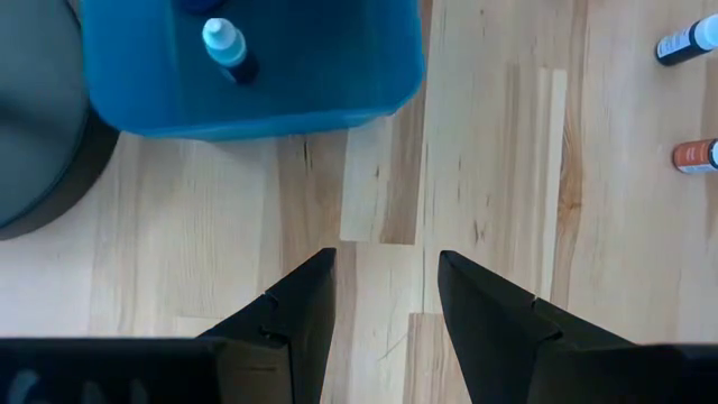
Prompt: Lateral shift needed to align the end effector with the bottle seen at <691, 43>?
Response: right: 179 mm

Prompt: How far forward, along the gripper's axis, is the bottle seen at <691, 43> from the tips of the jaws?
Response: 131 mm

